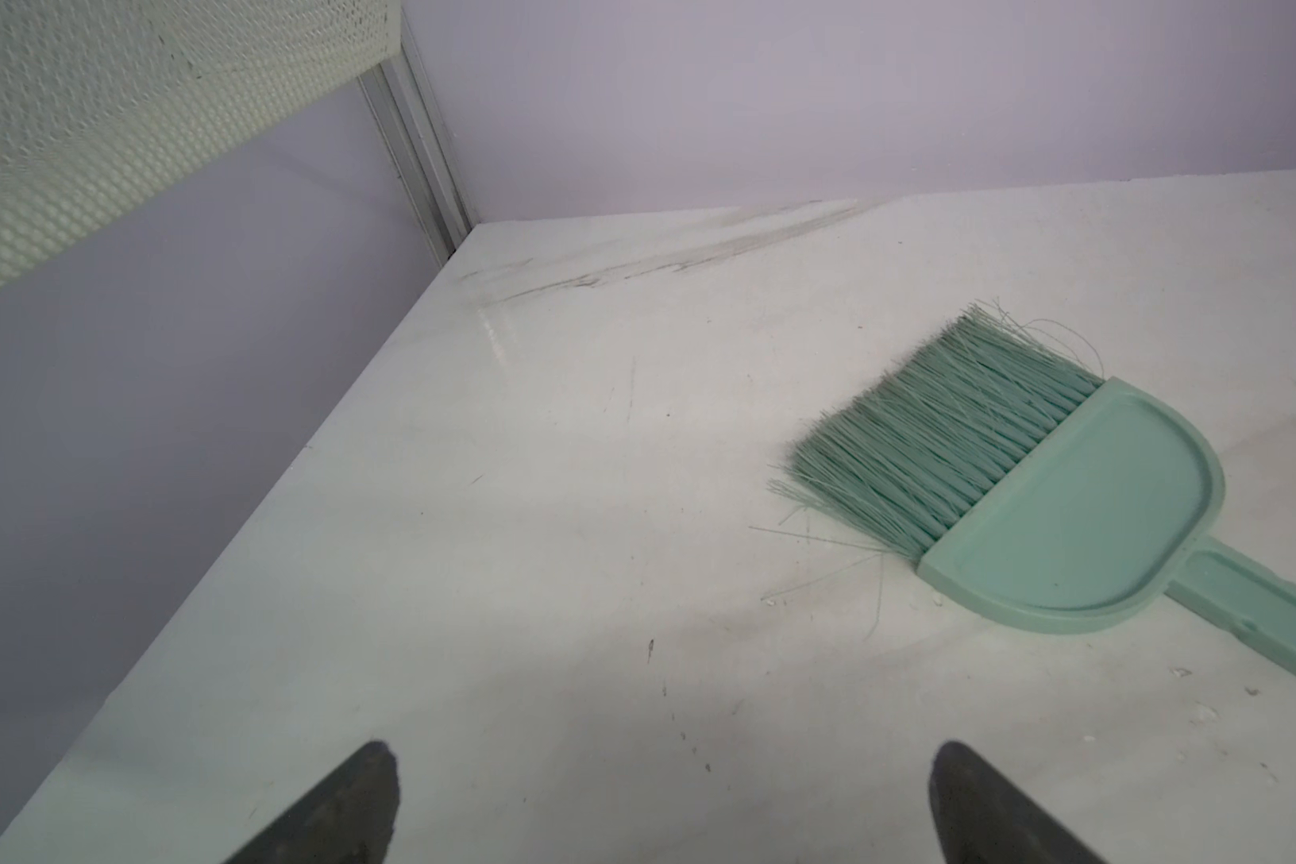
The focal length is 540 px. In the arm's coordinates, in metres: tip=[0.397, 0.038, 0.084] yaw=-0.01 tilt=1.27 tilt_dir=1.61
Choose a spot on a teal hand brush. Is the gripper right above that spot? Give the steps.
Teal hand brush: at (1018, 471)
Going straight down, the gripper lands at: (707, 863)
Error right in the image ≈ 0.120 m
Error up in the image ≈ 0.104 m
Image right, in the arm's axes = (cos(yaw), sin(yaw)) = (cos(-0.01), sin(-0.01)) = (1.000, -0.010)
Image up, in the arm's axes = (-sin(yaw), cos(yaw)) = (0.010, 1.000)
Move = error right × image right + error up × image up = 0.120 × (1.000, -0.010) + 0.104 × (0.010, 1.000) = (0.121, 0.103) m
Target = tip + move = (0.397, 0.038) + (0.121, 0.103) = (0.518, 0.141) m
Length of the move = √(0.121² + 0.103²) = 0.159 m
Lined up (within 0.02 m)? 0.159 ≥ 0.02, so no
